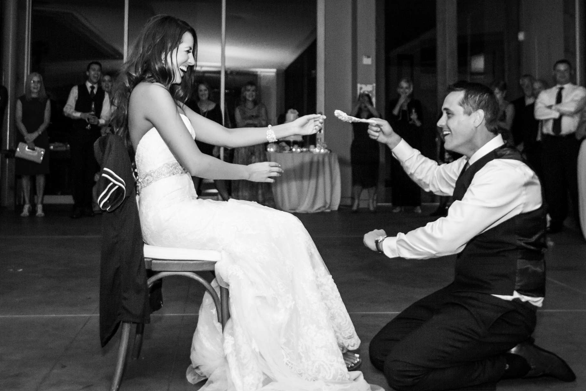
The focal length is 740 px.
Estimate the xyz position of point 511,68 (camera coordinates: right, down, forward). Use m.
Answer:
(3.09, -1.80, 10.53)

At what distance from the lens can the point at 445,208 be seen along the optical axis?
861 centimetres

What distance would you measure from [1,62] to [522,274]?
345 inches

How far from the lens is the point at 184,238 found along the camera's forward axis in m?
2.50

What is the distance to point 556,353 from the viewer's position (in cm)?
300

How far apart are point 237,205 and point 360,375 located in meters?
0.71

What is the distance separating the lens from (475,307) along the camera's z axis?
2.53m

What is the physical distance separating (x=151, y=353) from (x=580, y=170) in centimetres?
444

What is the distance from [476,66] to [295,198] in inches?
137

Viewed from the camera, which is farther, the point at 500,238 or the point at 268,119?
the point at 268,119

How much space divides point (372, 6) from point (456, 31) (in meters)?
1.29

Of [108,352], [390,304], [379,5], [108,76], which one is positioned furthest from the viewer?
[379,5]

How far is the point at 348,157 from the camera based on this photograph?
10.1 m

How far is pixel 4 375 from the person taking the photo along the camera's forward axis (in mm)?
2674

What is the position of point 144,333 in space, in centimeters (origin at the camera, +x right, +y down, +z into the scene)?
(-66, 61, 331)

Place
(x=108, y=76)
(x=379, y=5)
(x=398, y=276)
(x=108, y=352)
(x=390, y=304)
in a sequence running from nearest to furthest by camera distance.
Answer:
(x=108, y=352) < (x=390, y=304) < (x=398, y=276) < (x=108, y=76) < (x=379, y=5)

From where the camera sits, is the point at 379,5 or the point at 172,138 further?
the point at 379,5

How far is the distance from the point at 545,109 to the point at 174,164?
4.86 m

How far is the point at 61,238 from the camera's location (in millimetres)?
6345

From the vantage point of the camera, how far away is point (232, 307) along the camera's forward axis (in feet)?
7.79

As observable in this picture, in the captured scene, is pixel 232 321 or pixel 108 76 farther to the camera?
pixel 108 76

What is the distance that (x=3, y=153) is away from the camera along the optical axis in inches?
343

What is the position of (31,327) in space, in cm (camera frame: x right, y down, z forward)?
(-119, 60, 339)
